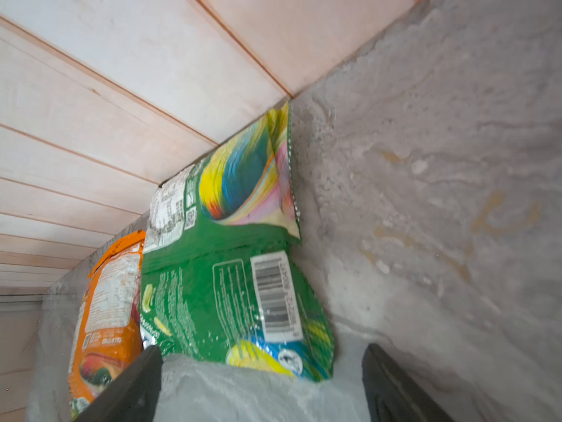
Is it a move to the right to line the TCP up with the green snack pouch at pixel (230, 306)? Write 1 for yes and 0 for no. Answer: 0
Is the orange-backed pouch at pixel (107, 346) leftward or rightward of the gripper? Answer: left
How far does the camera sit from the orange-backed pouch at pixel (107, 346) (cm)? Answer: Looks like 20.3 centimetres.
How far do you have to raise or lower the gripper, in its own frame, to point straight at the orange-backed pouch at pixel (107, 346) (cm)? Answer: Shift 9.1 centimetres down.
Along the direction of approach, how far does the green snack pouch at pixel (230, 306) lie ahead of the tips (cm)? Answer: 2.9 centimetres forward.
